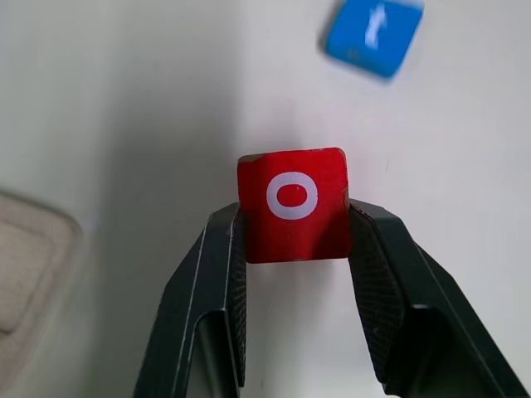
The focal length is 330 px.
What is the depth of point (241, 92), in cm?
13.6
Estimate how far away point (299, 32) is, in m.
0.142
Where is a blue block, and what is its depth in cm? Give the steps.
Position in the image: (371, 33)
Opposite edges: (337, 15), (409, 43)
Size in pixels = sqrt((409 - 337)**2 + (43 - 15)**2) = 77 px
Actual size ~ 3.1 cm
Distance = focal length * actual size / size in pixels = 330 * 3.1 / 77 = 13.3 cm
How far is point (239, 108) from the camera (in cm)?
13.4
